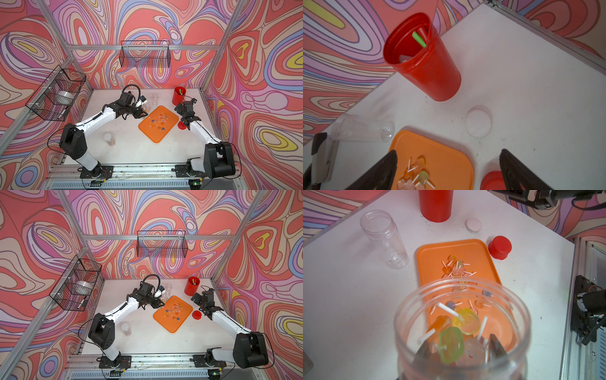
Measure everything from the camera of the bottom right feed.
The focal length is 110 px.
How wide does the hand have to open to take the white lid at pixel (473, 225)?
About 6.0 cm.
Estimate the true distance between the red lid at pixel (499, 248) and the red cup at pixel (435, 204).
About 22.8 cm.
